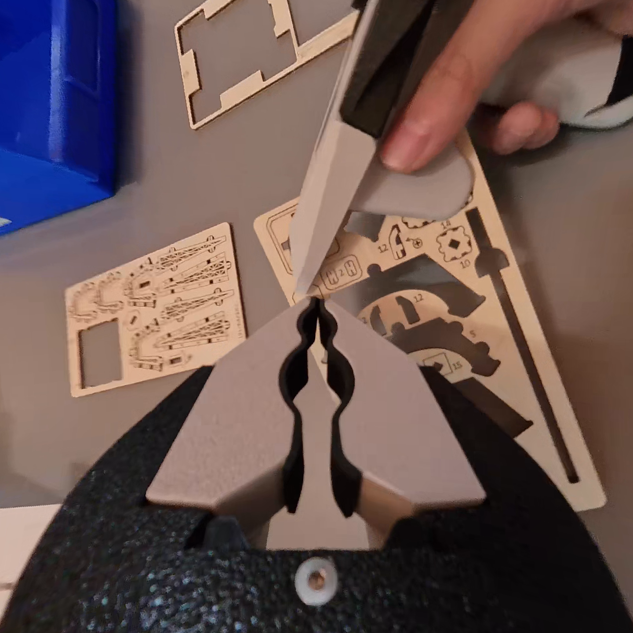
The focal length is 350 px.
Is distance camera to the spot at pixel 41,277 smaller than 20 in? Answer yes or no. yes
Is distance camera to the spot at pixel 101,441 smaller than 13 in? Answer yes or no. yes
Is distance camera to the spot at pixel 464,153 smaller than 10 in? Answer yes or no. yes
Is distance camera to the spot at pixel 358,219 smaller than 15 in? Answer yes or no. yes
Is distance camera to the spot at pixel 150,500 smaller than 5 in? Answer yes or no. yes
